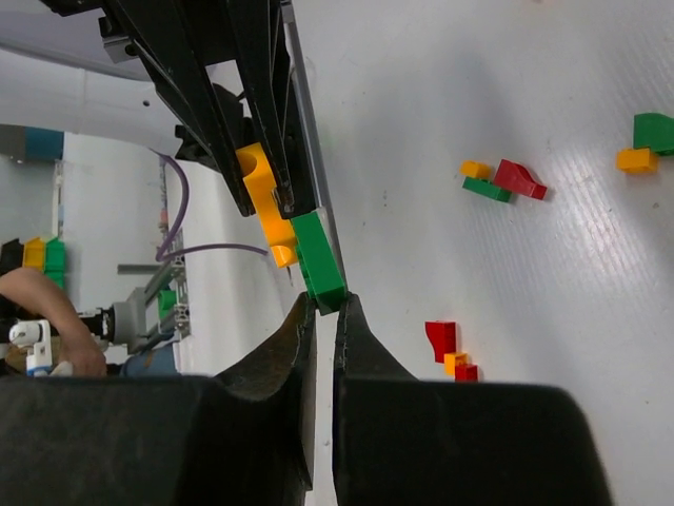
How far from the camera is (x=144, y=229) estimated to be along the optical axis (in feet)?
7.133

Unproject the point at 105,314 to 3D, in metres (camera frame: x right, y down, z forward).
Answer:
(-0.609, 0.162, 1.042)

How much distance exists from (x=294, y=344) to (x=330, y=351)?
2.4 cm

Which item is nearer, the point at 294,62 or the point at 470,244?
the point at 470,244

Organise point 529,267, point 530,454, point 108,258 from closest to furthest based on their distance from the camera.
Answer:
point 530,454
point 529,267
point 108,258

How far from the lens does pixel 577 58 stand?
0.265 m

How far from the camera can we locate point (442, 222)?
0.347 m

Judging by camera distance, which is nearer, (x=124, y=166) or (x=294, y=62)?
(x=294, y=62)

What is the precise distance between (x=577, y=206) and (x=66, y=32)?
0.728 metres

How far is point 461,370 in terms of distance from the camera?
1.017 ft

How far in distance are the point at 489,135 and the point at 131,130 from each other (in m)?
0.345

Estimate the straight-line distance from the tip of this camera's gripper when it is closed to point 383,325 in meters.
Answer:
0.259

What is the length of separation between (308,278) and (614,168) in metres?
0.215

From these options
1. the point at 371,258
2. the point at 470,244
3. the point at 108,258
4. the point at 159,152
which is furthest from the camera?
the point at 108,258

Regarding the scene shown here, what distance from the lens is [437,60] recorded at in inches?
14.10

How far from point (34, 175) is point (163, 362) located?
1863 mm

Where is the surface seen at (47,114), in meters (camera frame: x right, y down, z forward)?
(-0.279, -0.128, 0.383)

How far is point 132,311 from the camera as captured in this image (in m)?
1.043

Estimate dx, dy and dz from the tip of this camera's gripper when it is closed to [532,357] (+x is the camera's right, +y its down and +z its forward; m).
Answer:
(0.133, 0.055, 0.131)

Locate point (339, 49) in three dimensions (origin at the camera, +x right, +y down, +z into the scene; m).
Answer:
(-0.007, -0.233, 0.475)

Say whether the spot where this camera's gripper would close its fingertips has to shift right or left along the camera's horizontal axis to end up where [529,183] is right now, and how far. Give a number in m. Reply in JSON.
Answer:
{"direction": "right", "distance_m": 0.128}

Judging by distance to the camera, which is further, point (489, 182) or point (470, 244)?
point (470, 244)

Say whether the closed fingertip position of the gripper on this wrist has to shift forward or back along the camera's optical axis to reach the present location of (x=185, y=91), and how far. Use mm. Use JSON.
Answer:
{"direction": "back", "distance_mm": 19}

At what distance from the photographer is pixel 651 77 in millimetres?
233

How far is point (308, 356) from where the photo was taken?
8.9 centimetres

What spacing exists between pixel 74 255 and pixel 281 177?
229.1cm

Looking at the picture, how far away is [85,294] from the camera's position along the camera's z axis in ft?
6.441
